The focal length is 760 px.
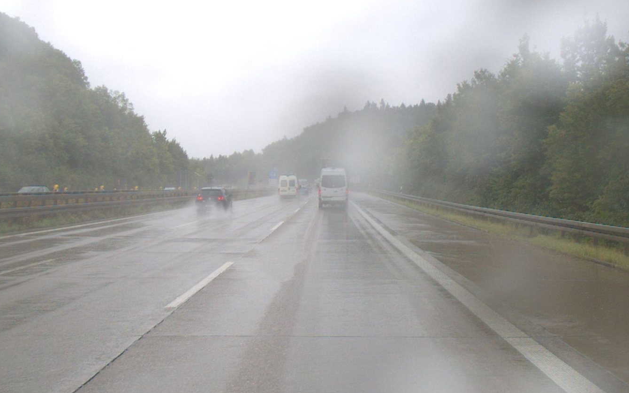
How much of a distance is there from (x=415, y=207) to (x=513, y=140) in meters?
9.58

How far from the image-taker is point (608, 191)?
26.9m

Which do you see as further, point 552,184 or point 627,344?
point 552,184

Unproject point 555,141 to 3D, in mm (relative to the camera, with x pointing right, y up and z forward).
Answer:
(10658, 2302, 33215)

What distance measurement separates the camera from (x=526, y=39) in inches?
1979

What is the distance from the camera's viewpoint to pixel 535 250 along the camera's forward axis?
20351mm

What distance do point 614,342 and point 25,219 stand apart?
2348cm

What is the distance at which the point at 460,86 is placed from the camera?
72.3m

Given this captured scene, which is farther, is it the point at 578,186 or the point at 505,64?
the point at 505,64

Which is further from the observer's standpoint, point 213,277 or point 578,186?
point 578,186

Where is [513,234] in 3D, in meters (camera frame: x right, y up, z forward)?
(6.22, -1.14, 23.51)

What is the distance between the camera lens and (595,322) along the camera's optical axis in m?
8.51

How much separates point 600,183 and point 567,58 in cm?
1062

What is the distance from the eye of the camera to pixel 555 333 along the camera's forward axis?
7.93 meters

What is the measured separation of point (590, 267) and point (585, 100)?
14.7 metres

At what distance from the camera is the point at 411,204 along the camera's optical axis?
5392 cm

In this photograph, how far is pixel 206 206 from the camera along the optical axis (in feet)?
133

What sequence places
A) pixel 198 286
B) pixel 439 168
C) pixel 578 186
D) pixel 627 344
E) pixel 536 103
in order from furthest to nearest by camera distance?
1. pixel 439 168
2. pixel 536 103
3. pixel 578 186
4. pixel 198 286
5. pixel 627 344

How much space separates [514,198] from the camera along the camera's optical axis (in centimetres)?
4253

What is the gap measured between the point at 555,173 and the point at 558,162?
0.91 m

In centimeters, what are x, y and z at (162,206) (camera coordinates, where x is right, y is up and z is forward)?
(-947, -57, 4747)

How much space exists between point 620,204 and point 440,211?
46.1ft

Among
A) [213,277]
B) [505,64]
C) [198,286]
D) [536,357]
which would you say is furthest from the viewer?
[505,64]
